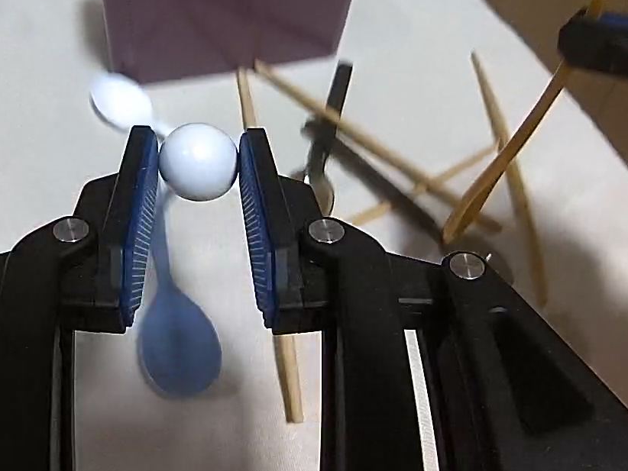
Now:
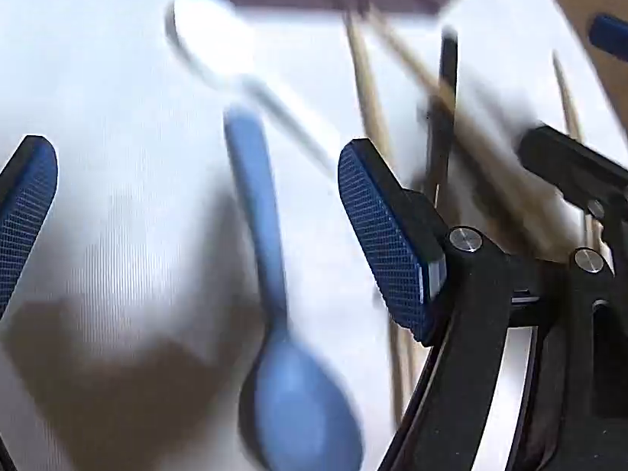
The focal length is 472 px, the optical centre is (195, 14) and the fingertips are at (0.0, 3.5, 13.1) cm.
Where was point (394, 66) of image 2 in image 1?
[284, 100]
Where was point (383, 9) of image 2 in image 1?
[270, 61]
